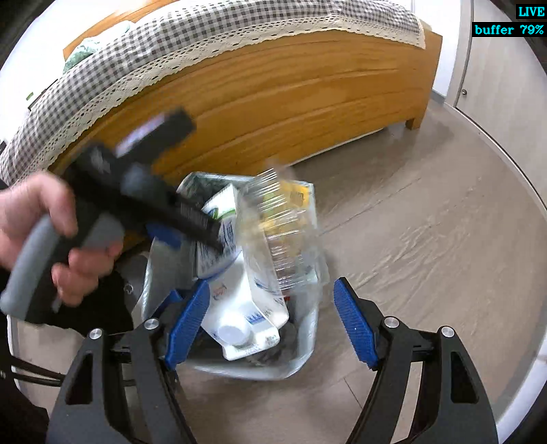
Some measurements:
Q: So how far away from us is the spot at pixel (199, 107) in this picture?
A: Around 283 mm.
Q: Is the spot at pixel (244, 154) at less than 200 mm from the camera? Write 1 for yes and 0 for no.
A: 0
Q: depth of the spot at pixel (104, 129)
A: Looks like 217 mm.
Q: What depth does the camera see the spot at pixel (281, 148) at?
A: 450 mm, roughly.
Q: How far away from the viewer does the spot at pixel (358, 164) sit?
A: It's about 536 mm away.
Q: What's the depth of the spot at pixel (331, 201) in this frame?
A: Around 488 mm.
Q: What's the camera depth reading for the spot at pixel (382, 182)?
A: 495 mm from the camera.
